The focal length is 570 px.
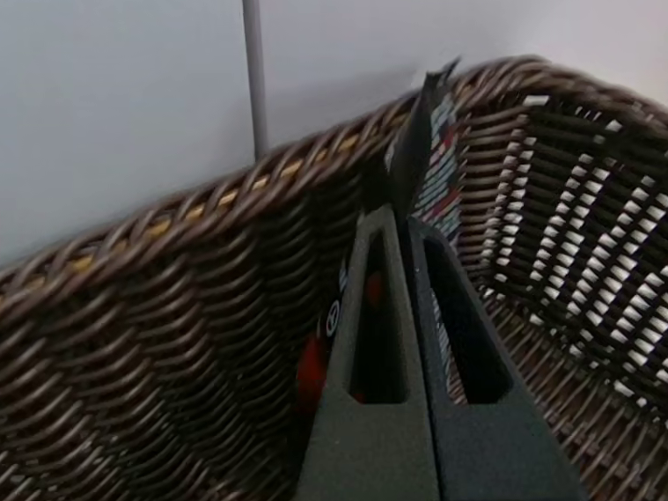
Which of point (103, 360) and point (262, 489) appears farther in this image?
point (262, 489)

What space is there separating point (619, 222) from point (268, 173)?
0.132 m

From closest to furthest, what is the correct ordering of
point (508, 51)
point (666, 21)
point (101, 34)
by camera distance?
1. point (101, 34)
2. point (508, 51)
3. point (666, 21)

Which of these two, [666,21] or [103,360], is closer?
[103,360]

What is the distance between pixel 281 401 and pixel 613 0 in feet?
0.704

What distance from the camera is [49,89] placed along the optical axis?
12.3 centimetres

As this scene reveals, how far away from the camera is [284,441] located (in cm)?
21.2

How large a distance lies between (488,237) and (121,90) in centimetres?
16.0

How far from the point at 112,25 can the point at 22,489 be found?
0.125 metres

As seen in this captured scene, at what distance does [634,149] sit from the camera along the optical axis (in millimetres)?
195

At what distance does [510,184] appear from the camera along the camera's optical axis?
224 mm

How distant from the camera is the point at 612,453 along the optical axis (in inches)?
8.16

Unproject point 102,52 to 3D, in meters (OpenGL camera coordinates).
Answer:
(-0.050, 0.043, -0.125)

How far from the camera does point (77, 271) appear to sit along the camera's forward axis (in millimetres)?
137

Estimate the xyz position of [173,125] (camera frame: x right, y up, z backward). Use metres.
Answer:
(-0.041, 0.032, -0.147)

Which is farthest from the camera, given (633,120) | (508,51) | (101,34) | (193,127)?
(508,51)

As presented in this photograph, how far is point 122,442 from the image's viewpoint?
0.172 m

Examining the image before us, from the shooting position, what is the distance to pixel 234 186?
0.161 metres

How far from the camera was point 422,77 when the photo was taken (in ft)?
0.633

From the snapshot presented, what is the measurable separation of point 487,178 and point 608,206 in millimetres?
46

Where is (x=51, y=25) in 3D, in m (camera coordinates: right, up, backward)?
(-0.057, 0.045, -0.115)

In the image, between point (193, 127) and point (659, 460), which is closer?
point (193, 127)

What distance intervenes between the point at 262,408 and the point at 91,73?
0.127 meters
